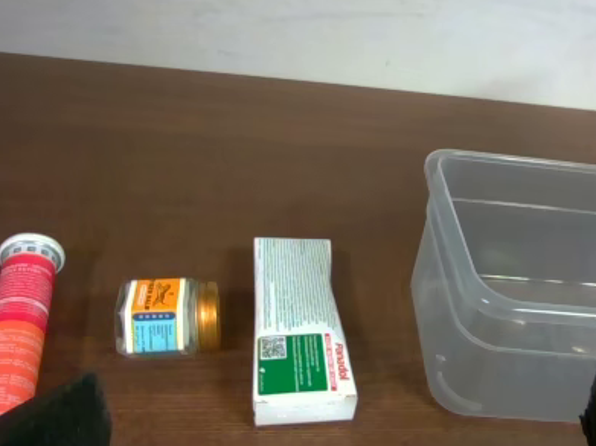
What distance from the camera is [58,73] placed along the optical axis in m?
0.554

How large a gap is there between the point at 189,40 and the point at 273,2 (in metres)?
0.105

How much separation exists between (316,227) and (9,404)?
225 mm

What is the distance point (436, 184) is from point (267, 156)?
22.1 centimetres

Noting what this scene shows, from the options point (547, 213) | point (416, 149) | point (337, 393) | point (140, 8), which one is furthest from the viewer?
point (140, 8)

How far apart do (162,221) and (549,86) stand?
513 millimetres

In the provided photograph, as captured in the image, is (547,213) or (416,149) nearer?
(547,213)

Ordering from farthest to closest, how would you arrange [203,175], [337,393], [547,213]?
1. [203,175]
2. [547,213]
3. [337,393]

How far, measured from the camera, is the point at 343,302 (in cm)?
32.8

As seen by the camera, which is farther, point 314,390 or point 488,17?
point 488,17

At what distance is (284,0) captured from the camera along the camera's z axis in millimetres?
548

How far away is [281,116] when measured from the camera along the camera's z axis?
52.7cm

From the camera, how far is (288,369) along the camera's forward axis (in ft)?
0.818

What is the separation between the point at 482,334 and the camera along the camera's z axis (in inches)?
8.41

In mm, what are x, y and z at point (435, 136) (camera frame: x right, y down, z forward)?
(150, -95, 527)

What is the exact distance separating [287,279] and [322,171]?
17.4 centimetres

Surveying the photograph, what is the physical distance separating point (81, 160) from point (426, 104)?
382mm

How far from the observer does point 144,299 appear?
265 mm

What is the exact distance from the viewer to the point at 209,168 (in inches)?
17.28

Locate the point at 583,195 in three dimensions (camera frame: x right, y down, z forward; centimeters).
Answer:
(18.6, -1.8, 30.4)

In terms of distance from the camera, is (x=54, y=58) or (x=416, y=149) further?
(x=54, y=58)

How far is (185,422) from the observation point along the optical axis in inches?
10.05

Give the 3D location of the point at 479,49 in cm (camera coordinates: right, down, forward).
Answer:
(22.0, -21.1, 57.9)
